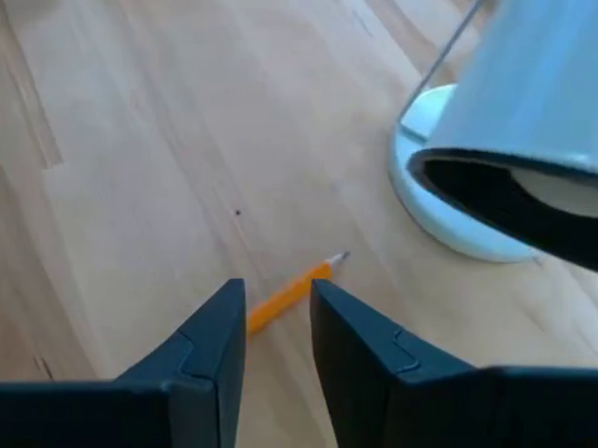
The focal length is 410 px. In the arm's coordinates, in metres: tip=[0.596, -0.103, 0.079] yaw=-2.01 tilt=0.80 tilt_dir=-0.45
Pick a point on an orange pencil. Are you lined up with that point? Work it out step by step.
Orange pencil: at (293, 295)
Going straight down, the gripper lands at: (261, 339)
Gap right in the image ≈ 0.014 m
Gap up in the image ≈ 0.019 m
Image right, in the arm's axes = (cos(yaw), sin(yaw)) = (cos(-2.01), sin(-2.01)) = (-0.425, -0.905)
Image up, in the arm's axes = (-sin(yaw), cos(yaw)) = (0.905, -0.425)
Move = gap right × image right + gap up × image up = 0.014 × (-0.425, -0.905) + 0.019 × (0.905, -0.425) = (0.011, -0.021) m
Goal = tip + move = (0.596, -0.103) + (0.011, -0.021) = (0.607, -0.124) m
Length of the move = √(0.011² + (-0.021)²) = 0.024 m
Lined up (within 0.02 m)? 0.024 ≥ 0.02, so no
